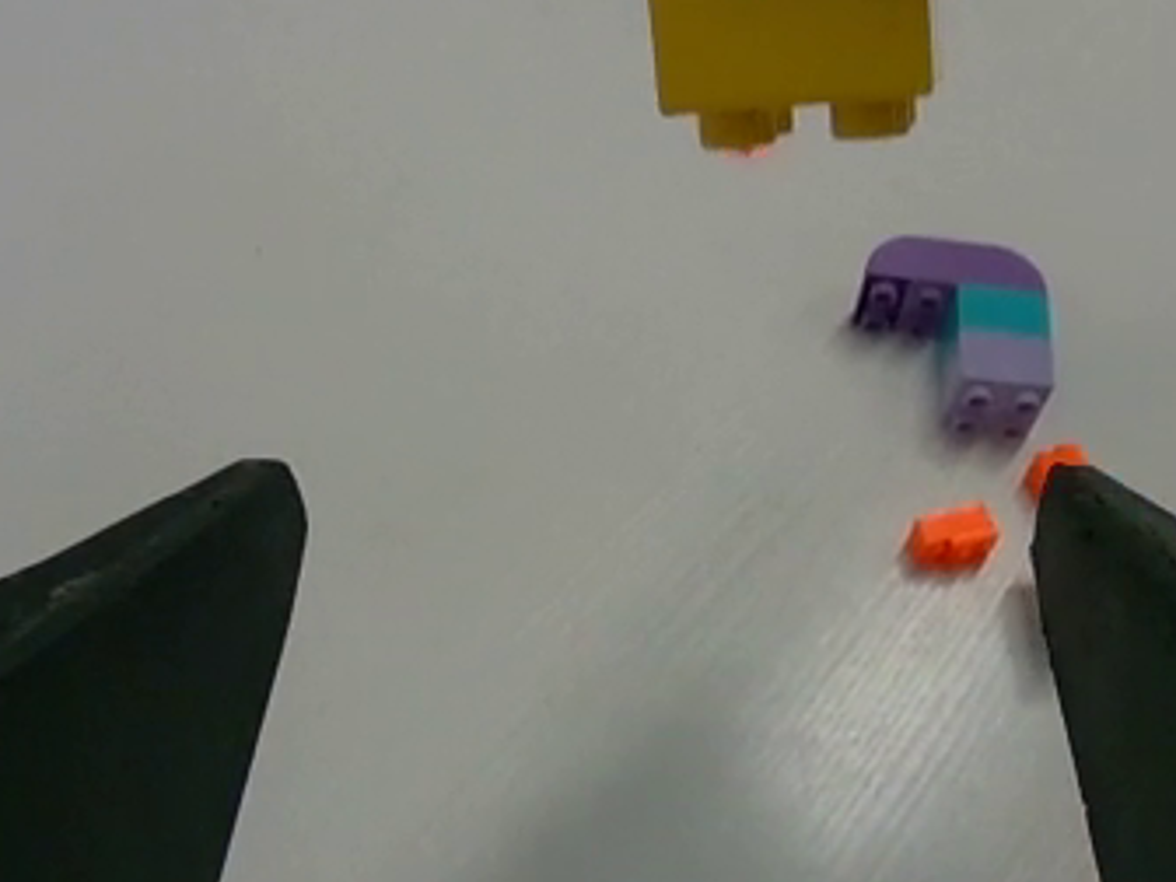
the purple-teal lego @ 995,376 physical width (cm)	3
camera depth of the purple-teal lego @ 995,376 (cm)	44
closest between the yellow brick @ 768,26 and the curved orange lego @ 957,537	yellow brick
